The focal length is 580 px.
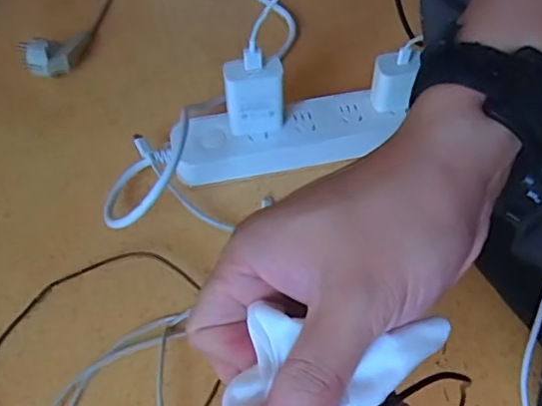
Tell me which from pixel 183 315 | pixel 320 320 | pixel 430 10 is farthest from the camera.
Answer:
pixel 183 315

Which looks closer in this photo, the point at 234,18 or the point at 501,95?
the point at 501,95

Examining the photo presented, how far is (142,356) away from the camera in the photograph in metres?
0.412

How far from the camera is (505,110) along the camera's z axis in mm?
216

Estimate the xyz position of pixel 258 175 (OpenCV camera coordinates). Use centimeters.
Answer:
(-1.1, -2.5, 50.6)

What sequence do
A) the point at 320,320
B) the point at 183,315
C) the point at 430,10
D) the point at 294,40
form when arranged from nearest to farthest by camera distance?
the point at 320,320 → the point at 430,10 → the point at 183,315 → the point at 294,40

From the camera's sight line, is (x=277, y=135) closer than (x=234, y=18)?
Yes

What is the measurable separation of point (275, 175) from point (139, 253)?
136 millimetres

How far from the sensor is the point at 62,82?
58.6 centimetres

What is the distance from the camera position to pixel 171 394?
398 millimetres

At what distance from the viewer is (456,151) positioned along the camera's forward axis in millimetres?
207

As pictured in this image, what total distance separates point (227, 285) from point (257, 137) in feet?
0.936

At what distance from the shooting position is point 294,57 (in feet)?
1.956

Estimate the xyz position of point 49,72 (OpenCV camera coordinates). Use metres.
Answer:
(-0.222, -0.131, 0.579)

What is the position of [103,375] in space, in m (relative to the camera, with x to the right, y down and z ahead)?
(-0.117, 0.121, 0.403)

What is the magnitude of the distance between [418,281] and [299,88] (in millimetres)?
413

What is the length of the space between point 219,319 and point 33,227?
31.0 centimetres

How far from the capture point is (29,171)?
1.720ft

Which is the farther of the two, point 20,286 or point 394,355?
point 20,286

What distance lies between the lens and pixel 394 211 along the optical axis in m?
0.199

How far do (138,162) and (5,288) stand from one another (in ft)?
0.478

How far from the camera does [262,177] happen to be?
0.504 m

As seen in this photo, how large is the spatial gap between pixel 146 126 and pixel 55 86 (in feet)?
0.375
